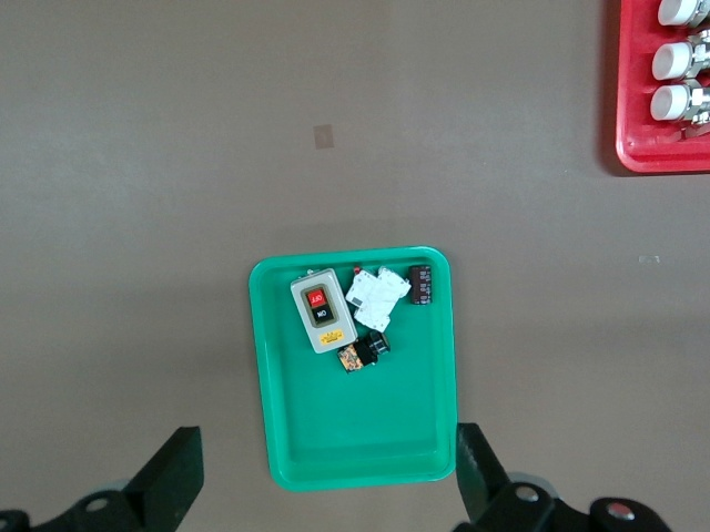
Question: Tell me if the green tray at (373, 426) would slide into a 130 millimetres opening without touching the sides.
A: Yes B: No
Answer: B

